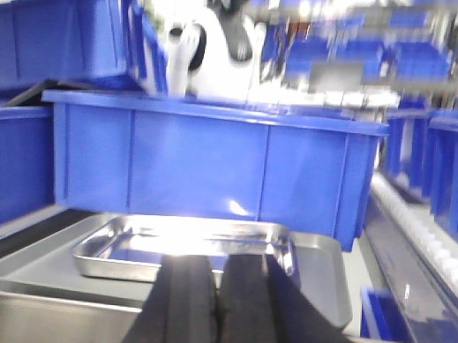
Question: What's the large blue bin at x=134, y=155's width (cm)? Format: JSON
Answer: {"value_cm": 15.3}

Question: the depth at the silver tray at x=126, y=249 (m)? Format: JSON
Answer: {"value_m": 0.532}

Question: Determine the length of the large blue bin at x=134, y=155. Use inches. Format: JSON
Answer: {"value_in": 17.2}

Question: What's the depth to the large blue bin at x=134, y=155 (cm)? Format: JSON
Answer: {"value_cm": 60.7}

